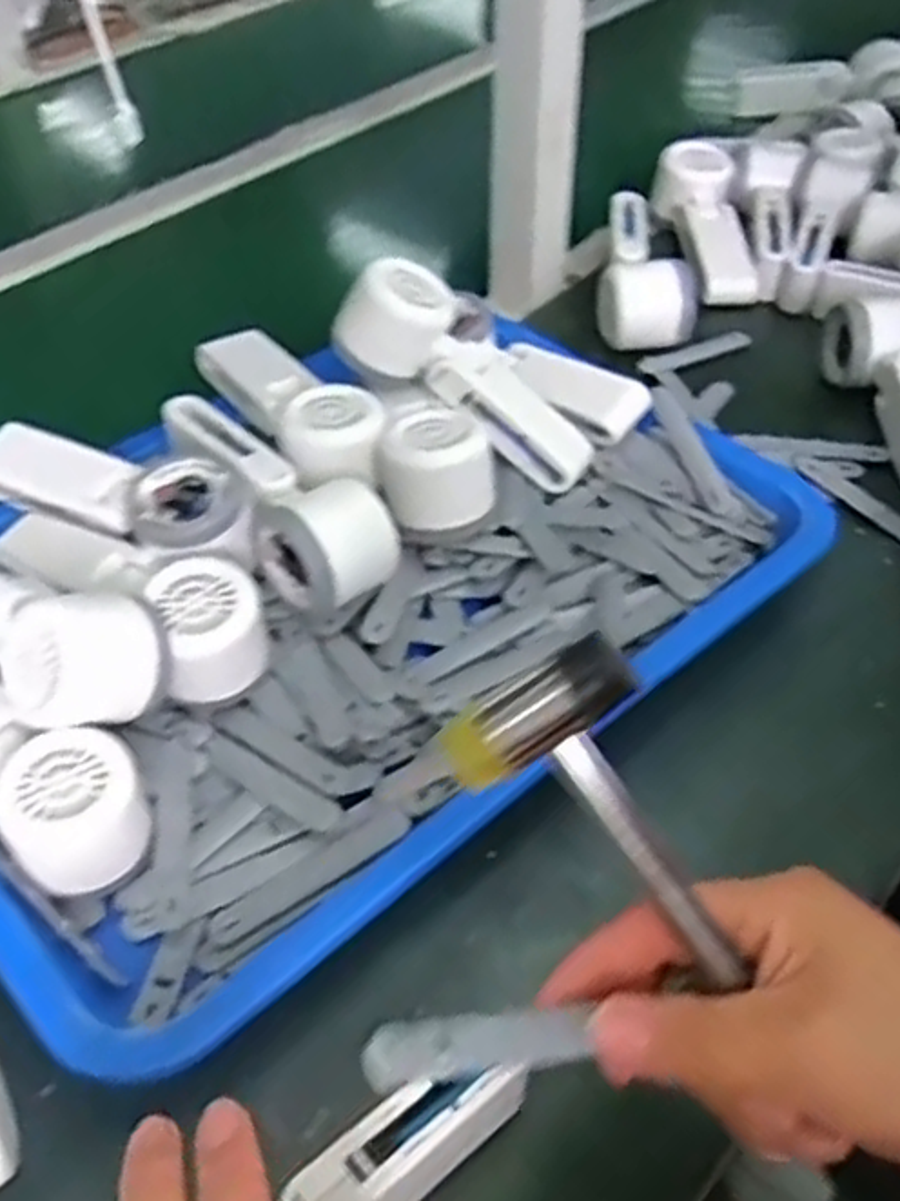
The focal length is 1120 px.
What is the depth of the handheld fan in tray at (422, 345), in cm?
64.0
